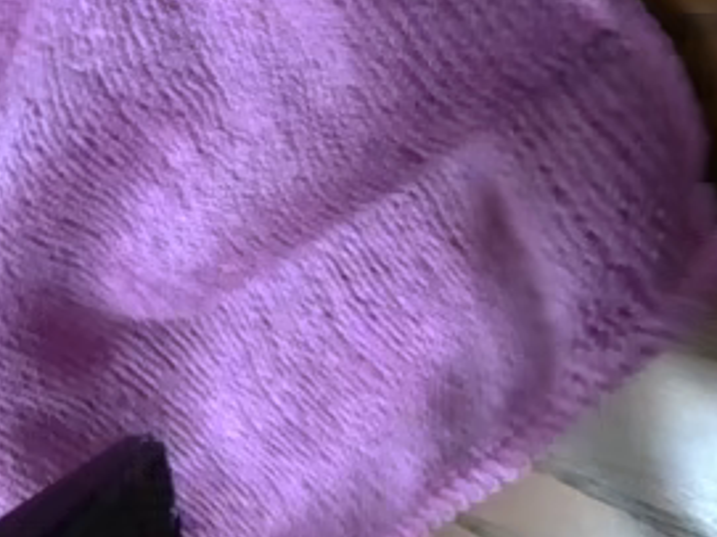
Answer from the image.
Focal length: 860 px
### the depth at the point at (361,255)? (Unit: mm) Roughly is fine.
Relative to the camera, the point at (361,255) sits at a depth of 117 mm.

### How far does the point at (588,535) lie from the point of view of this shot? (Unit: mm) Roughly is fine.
The point at (588,535) sits 115 mm from the camera.

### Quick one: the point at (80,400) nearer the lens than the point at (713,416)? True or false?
false

